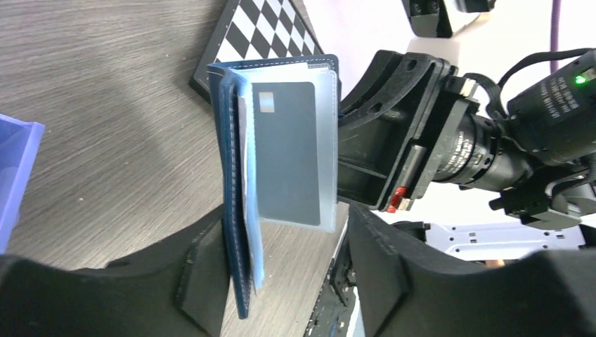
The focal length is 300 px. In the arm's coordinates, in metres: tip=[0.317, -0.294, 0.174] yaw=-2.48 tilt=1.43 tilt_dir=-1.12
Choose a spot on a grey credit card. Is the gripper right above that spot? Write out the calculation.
Grey credit card: pixel (284, 154)
Going straight down, the gripper lands at: (119, 243)
Offset right in the image ≈ -0.020 m (as if seen from straight overhead; perspective puts the point's pixel right of the landing spot)
Offset up in the image ≈ 0.017 m
Image right, in the arm's axes = (cos(yaw), sin(yaw)) = (cos(-2.48), sin(-2.48)) = (-0.789, -0.614)
Image up, in the arm's axes = (-sin(yaw), cos(yaw)) = (0.614, -0.789)
Move = offset right × image right + offset up × image up = -0.020 × (-0.789, -0.614) + 0.017 × (0.614, -0.789) = (0.026, -0.001) m
Goal = tip + move = (0.317, -0.294) + (0.026, -0.001) = (0.343, -0.295) m
Distance to move = √(0.026² + (-0.001)²) = 0.026 m
Lined up (within 0.02 m)? 0.026 ≥ 0.02, so no
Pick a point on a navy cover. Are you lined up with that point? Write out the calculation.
Navy cover: pixel (228, 210)
Going straight down, the gripper lands at: (119, 243)
Offset right in the image ≈ -0.044 m (as if seen from straight overhead; perspective puts the point's pixel right of the landing spot)
Offset up in the image ≈ -0.015 m (as if seen from straight overhead; perspective puts the point's pixel above the landing spot)
Image right, in the arm's axes = (cos(yaw), sin(yaw)) = (cos(-2.48), sin(-2.48)) = (-0.789, -0.614)
Image up, in the arm's axes = (-sin(yaw), cos(yaw)) = (0.614, -0.789)
Move = offset right × image right + offset up × image up = -0.044 × (-0.789, -0.614) + (-0.015) × (0.614, -0.789) = (0.026, 0.039) m
Goal = tip + move = (0.317, -0.294) + (0.026, 0.039) = (0.343, -0.255) m
Distance to move = √(0.026² + 0.039²) = 0.047 m
Lined up (within 0.02 m)? 0.047 ≥ 0.02, so no
